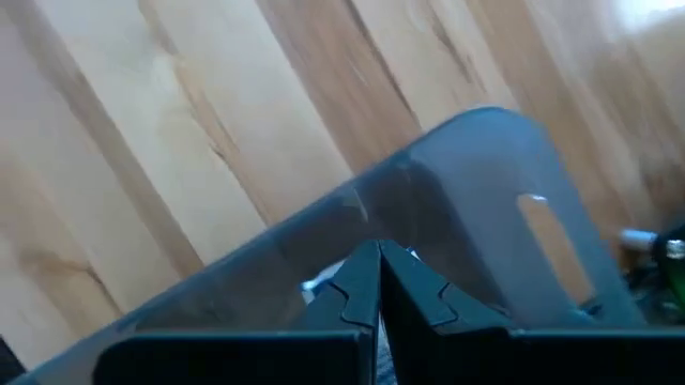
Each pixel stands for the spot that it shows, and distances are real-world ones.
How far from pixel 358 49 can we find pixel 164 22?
9.8cm

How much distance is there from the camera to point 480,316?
61 millimetres

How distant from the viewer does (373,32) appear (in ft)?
0.612

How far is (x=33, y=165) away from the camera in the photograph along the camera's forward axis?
0.165m

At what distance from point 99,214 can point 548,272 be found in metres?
0.248

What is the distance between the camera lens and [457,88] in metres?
0.195

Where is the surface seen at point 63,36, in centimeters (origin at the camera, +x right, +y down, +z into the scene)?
(-13.7, -7.5, 16.4)

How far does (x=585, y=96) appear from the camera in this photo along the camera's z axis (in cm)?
20.7

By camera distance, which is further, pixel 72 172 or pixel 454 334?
pixel 72 172

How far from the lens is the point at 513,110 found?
20.1cm

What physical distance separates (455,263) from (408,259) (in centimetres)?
11.6

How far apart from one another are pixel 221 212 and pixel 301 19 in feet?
0.356

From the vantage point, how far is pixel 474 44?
0.196 metres

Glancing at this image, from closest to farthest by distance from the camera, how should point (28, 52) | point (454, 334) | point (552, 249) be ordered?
point (454, 334) < point (28, 52) < point (552, 249)

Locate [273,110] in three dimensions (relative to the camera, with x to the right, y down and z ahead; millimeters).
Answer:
(-40, -43, 181)

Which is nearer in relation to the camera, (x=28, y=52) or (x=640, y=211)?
(x=28, y=52)

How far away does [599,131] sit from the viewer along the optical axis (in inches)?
8.26

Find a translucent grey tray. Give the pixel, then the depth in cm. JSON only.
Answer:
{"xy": [482, 203], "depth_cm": 19.9}
